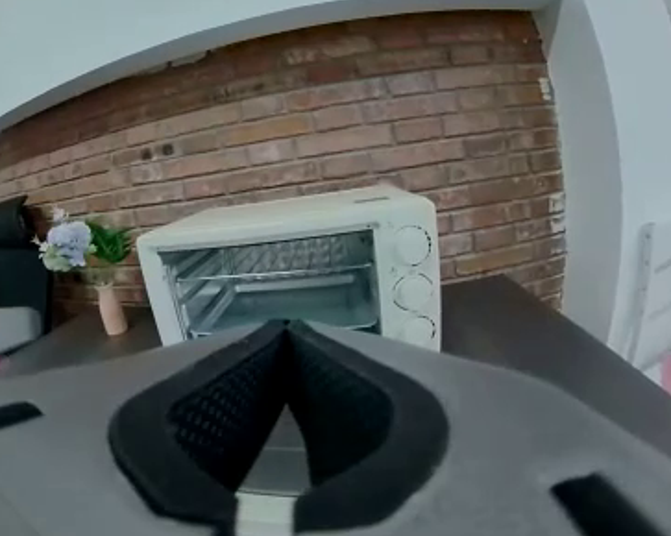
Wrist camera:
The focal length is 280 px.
Of point <514, 326> and point <531, 231>, the shallower in depth is point <514, 326>.
Comparing point <481, 287> and point <130, 350>, the smaller distance from the camera belongs to point <130, 350>.
The distance of point <87, 60> from point <481, 287> is about 1.137 m.
From the lens, point <67, 74> is about 0.395 m away.
The depth at point <56, 281> is 0.739 m.
Point <87, 60> lies at roughly 0.388 m from the camera.
From point <130, 350> to point <514, 326> it is 0.777 m.
Straight-line distance, point <56, 281> to point <531, 231>: 1.531 m.
